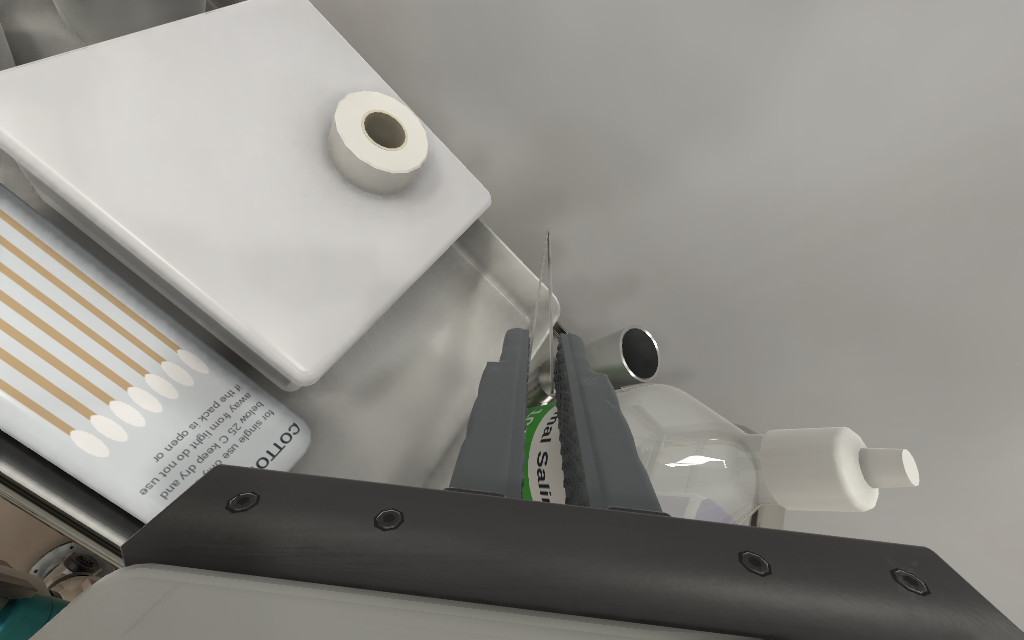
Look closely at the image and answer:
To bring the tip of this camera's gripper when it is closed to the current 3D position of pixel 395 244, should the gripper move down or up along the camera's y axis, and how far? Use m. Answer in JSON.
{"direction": "up", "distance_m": 0.060}

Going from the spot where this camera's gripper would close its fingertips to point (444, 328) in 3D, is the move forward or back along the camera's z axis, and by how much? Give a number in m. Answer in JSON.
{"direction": "forward", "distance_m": 0.123}

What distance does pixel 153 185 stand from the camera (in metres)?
0.187

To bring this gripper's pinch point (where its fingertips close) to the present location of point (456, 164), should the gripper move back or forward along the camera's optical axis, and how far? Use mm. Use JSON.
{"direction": "forward", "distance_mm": 78}

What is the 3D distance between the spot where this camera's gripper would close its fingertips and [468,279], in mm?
166

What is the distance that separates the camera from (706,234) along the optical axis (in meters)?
0.367

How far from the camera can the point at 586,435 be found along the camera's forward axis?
0.118 m

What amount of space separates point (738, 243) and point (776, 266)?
3.7 cm

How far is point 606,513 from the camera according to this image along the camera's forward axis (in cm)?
7.4

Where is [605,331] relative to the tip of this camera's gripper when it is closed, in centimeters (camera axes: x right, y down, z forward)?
(10.1, -0.2, 31.2)

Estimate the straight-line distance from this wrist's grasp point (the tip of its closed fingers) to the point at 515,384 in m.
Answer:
0.066

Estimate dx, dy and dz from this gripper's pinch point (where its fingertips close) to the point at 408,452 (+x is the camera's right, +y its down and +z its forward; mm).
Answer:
(-86, 74, 81)

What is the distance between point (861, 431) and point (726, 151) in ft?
1.092

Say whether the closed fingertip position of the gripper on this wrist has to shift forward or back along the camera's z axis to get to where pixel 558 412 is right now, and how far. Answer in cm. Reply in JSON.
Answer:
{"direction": "back", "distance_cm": 4.1}

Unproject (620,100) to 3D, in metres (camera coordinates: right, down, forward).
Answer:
(0.084, -0.171, 0.326)

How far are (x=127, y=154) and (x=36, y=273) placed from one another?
2.45 inches

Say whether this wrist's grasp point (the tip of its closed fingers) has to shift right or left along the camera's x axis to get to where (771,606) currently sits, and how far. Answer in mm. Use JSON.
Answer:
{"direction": "right", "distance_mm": 22}

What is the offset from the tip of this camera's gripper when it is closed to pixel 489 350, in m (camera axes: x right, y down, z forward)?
(-0.033, 0.009, 0.140)

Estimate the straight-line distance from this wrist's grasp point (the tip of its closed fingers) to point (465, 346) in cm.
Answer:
13.9

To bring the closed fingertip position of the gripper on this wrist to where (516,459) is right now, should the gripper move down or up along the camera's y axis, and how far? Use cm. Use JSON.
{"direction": "down", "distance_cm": 1.8}
